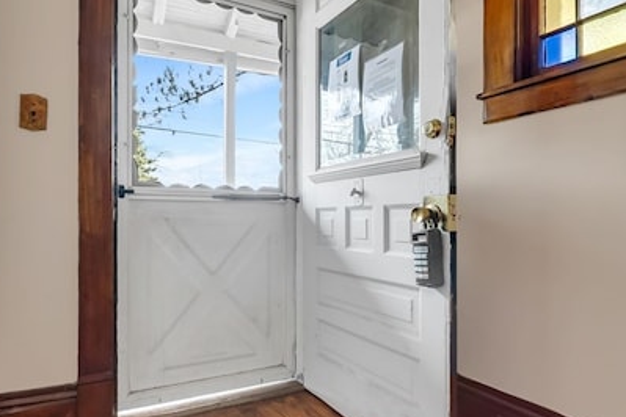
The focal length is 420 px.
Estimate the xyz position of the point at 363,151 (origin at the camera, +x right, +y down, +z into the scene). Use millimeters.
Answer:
(202, -233, 1722)

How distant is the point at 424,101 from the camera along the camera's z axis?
53.4 inches

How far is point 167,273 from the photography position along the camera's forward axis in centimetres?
184

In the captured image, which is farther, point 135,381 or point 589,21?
point 135,381

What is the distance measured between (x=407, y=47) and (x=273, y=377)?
1.59 meters

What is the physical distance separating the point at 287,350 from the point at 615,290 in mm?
1402

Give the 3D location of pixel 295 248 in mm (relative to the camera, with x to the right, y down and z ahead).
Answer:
(-90, 202, 2117)

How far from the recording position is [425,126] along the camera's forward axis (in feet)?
4.35

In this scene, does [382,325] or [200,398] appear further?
[200,398]

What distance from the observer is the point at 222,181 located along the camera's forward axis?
200 cm

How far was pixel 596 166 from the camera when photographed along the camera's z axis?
1265mm

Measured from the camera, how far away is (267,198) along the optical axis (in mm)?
2052

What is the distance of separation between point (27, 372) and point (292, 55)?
1.77 meters

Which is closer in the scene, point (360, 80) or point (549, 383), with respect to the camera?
point (549, 383)

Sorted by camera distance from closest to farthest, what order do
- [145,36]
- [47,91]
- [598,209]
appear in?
[598,209]
[47,91]
[145,36]

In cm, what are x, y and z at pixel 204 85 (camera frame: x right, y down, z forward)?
(-52, -58, 198)

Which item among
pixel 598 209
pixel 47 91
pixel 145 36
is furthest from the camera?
pixel 145 36

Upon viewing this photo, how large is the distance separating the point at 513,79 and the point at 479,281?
2.45 ft

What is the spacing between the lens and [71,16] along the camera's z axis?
155 centimetres

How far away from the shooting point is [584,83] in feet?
4.21

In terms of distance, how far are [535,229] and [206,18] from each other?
1.69 meters

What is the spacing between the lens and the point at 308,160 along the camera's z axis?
198cm

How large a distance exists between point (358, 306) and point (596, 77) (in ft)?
3.53
